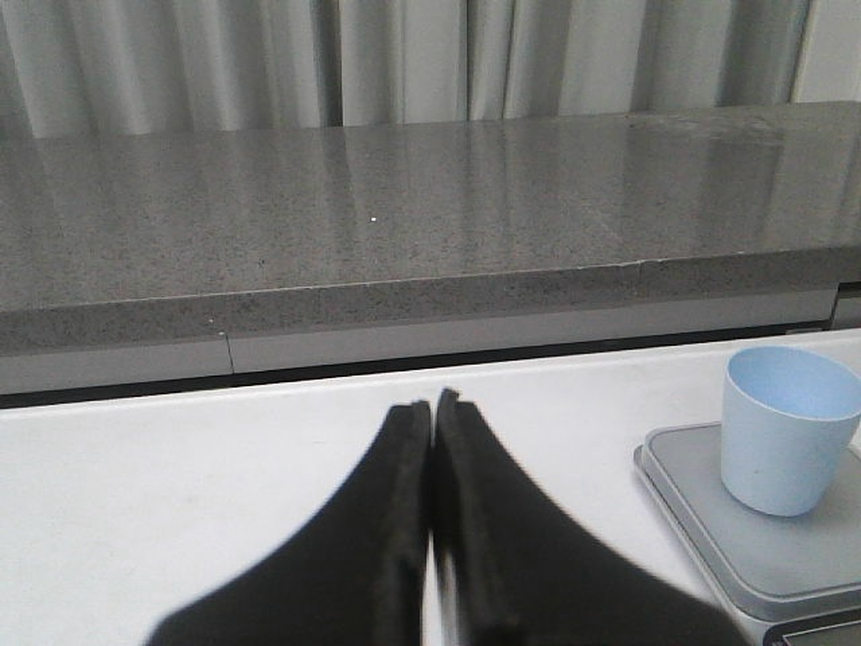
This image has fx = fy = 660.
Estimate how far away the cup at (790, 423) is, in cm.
39.1
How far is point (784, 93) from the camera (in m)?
1.184
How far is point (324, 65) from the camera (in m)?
1.065
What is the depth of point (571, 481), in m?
0.480
